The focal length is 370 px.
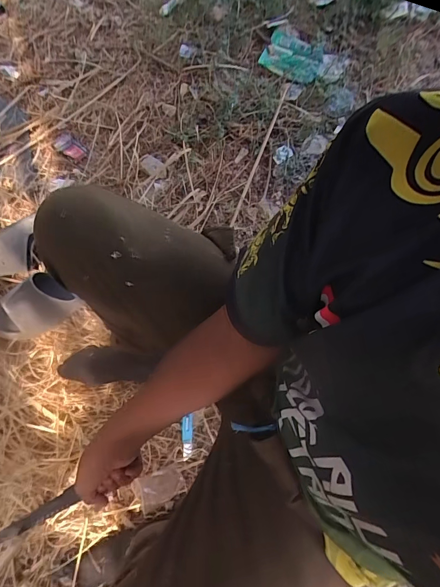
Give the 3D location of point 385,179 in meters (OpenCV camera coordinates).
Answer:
(0.094, -0.065, 0.210)

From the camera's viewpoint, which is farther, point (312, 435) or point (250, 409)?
point (250, 409)

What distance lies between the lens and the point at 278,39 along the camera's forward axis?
998mm

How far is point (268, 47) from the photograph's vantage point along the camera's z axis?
3.294ft

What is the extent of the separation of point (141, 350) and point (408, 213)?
22.54 inches

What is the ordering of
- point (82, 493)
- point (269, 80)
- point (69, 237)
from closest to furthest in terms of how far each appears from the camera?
point (69, 237) → point (82, 493) → point (269, 80)

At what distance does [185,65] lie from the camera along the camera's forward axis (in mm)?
1019

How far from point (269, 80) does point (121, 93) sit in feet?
1.382

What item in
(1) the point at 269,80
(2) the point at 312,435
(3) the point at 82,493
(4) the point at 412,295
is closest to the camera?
(4) the point at 412,295

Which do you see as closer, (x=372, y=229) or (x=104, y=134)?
(x=372, y=229)

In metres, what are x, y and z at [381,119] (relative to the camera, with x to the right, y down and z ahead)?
(0.093, -0.100, 0.212)

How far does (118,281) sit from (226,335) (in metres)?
0.149

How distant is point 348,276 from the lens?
234mm

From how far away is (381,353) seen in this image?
0.219m

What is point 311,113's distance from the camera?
3.073 feet

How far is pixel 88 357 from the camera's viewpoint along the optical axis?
2.617ft

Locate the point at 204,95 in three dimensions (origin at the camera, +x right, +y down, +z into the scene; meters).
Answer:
(-0.043, -0.530, 0.987)

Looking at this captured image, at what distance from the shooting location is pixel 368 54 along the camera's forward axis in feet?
3.199

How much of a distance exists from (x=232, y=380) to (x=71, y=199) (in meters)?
0.284

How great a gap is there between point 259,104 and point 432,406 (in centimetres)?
93.9

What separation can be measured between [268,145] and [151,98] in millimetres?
360

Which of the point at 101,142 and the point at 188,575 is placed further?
the point at 101,142

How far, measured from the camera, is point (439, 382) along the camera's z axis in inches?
7.52
